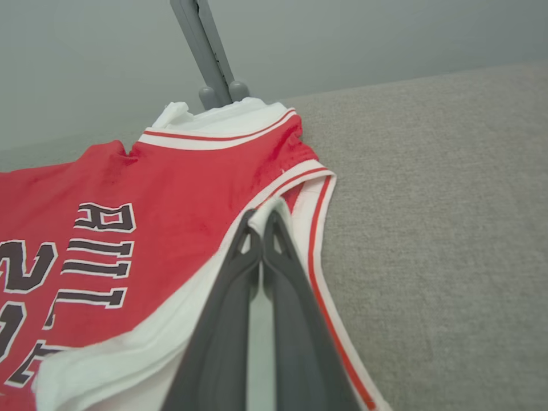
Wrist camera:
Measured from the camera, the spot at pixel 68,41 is 52.6 cm away.
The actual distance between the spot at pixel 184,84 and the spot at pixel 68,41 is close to 23.8 cm.
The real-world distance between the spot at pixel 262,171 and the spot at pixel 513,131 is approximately 17.5 cm.
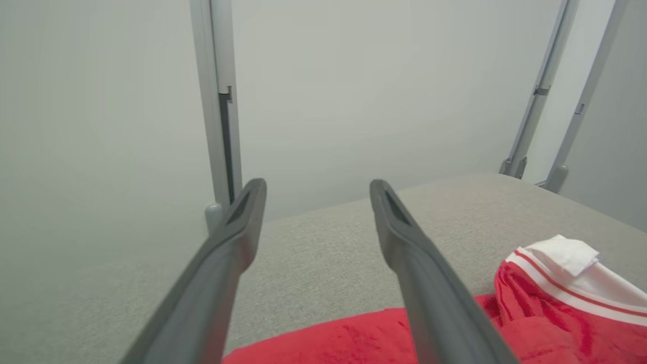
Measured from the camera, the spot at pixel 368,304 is 26.1 cm away.
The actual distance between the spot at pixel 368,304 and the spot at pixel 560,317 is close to 17.4 cm.
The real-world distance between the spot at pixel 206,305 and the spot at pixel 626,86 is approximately 137.6 cm.
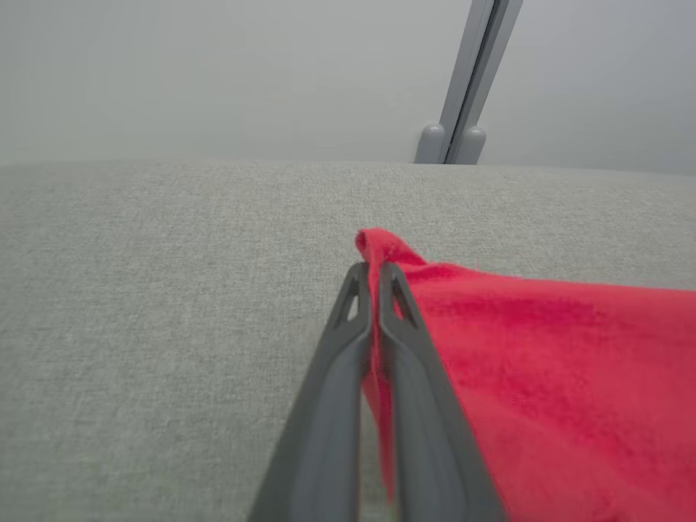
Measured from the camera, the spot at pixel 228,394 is 15.1 cm away.
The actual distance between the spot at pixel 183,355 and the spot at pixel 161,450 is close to 3.8 cm.
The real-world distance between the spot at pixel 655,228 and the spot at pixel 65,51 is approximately 67.4 cm.
